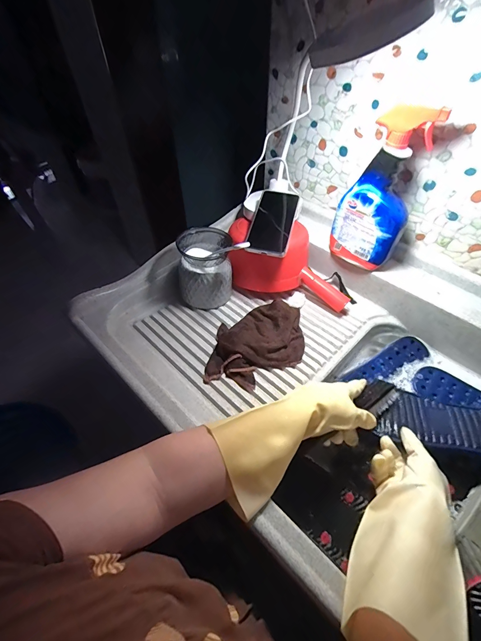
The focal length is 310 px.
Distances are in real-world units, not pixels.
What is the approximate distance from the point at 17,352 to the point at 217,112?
4.033 ft

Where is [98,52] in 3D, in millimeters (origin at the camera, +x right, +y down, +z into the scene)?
(-390, -735, 857)

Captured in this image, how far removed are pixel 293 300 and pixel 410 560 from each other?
44.3cm

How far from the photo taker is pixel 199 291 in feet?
1.930

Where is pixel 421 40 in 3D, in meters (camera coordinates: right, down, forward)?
(0.250, -0.387, 0.433)

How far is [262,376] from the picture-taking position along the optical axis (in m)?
0.524

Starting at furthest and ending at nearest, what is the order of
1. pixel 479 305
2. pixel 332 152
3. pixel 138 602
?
pixel 332 152, pixel 479 305, pixel 138 602

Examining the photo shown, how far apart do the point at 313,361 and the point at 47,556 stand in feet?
1.424

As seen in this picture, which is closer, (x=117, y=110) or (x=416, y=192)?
(x=416, y=192)

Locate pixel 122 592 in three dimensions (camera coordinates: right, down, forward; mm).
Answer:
(-87, 200, 230)

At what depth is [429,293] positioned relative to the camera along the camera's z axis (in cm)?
57.6

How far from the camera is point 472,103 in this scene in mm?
436

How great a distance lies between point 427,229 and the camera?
1.898 feet

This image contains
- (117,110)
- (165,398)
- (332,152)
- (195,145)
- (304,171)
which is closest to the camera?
(165,398)

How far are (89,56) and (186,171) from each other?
607 mm

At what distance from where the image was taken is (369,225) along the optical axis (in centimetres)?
55.2

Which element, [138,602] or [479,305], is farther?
[479,305]

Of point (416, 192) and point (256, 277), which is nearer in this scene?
point (416, 192)

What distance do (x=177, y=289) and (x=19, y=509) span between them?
17.31 inches

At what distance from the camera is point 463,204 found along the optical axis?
1.691ft

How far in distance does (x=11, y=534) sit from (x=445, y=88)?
2.270 ft

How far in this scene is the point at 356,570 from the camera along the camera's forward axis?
0.307m

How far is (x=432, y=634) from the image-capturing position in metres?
0.247
